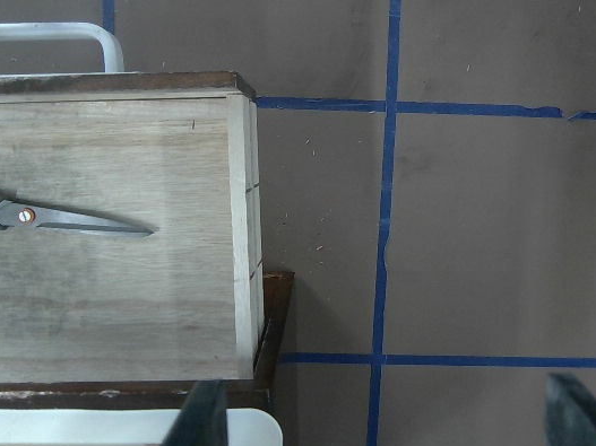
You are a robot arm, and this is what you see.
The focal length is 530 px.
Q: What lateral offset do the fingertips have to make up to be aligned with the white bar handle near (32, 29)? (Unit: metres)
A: 0.194 m to the left.
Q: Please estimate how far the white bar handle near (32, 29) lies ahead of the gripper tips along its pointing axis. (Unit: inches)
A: 6.2 in.
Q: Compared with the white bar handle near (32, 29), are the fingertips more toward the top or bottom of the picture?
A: Bottom.
